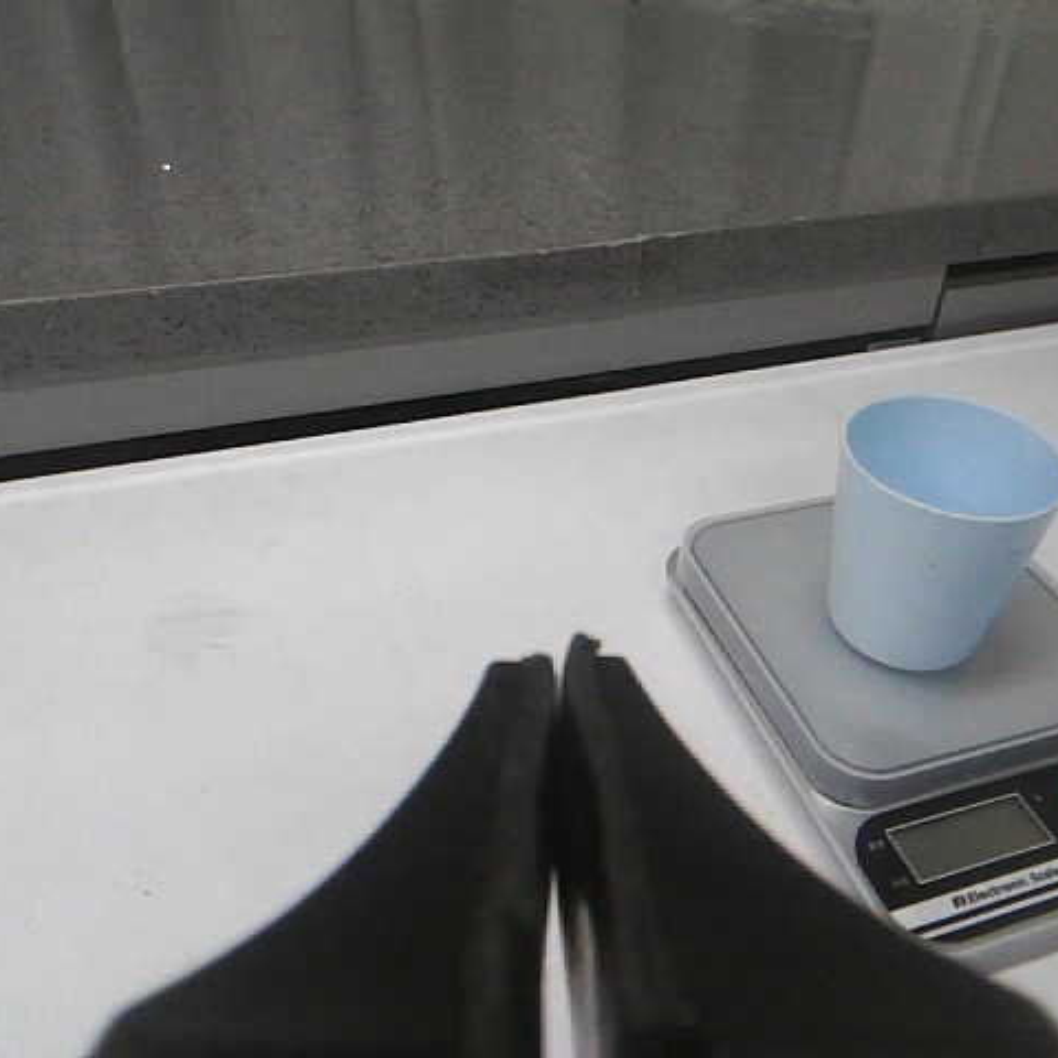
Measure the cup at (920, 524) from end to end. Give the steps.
Physical size ≈ 10.1 cm
Opposite edges: (854, 647), (984, 409)
Size in the image = √((984 - 854)² + (647 - 409)²) = 271 px
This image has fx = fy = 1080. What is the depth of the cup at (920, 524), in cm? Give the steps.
Distance = focal length · physical size / size in the image = 1080 · 10.1 / 271 = 40.3 cm
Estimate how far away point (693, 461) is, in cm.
57.8
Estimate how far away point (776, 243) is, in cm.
60.5
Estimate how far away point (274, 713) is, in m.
0.427
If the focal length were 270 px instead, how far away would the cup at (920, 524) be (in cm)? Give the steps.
Distance = focal length · physical size / size in the image = 270 · 10.1 / 271 = 10.1 cm
